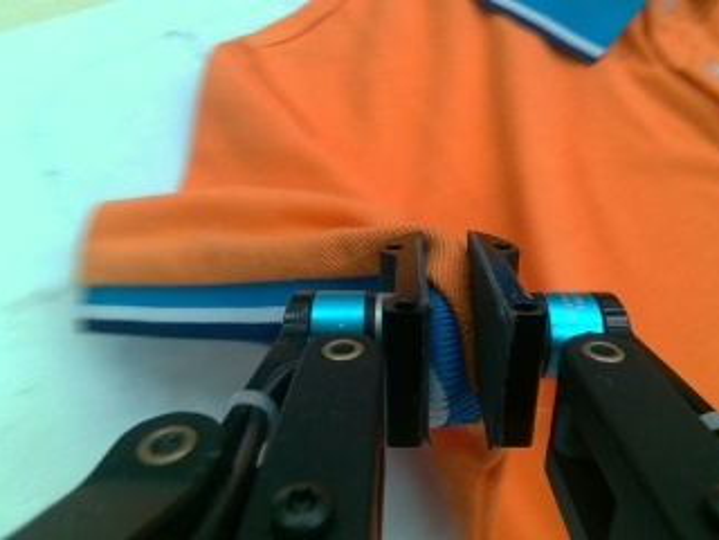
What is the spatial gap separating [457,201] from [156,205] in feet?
0.336

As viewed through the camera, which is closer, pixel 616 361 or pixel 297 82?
pixel 616 361

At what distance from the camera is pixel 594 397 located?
0.203 feet

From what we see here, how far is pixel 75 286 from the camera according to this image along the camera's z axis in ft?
0.565

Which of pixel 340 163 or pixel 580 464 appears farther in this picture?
pixel 340 163

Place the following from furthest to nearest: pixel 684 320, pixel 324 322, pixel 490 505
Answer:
pixel 684 320
pixel 490 505
pixel 324 322

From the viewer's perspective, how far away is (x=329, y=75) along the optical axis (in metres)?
0.201

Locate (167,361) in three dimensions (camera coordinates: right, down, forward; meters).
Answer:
(-0.061, 0.029, 0.162)

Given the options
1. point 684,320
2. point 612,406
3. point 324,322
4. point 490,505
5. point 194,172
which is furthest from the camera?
point 194,172

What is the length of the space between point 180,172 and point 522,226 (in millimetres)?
129

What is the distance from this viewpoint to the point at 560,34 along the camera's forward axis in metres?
0.202

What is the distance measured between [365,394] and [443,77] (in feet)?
0.556

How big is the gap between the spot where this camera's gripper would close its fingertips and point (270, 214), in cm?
6.8

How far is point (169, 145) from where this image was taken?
7.66 inches

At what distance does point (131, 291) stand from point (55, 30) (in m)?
0.142

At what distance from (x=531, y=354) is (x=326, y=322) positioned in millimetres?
36

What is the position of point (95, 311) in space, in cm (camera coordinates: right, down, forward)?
(-7.7, 1.2, 15.0)

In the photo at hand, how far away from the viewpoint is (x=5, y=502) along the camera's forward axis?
0.481 ft

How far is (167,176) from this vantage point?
18.9cm

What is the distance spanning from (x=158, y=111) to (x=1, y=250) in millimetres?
75

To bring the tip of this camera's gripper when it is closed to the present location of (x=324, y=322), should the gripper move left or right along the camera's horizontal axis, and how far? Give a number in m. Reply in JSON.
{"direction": "left", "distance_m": 0.026}

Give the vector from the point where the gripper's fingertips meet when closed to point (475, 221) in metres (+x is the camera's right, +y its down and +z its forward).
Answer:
(0.022, -0.024, 0.064)

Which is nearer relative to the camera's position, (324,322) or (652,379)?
(652,379)

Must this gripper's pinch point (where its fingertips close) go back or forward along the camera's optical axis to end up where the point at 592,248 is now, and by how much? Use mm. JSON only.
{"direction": "forward", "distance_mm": 61}

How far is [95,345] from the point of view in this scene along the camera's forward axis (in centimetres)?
16.4

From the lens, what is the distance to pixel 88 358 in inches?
6.39

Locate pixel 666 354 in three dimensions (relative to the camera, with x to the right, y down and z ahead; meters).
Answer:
(0.104, 0.029, 0.157)
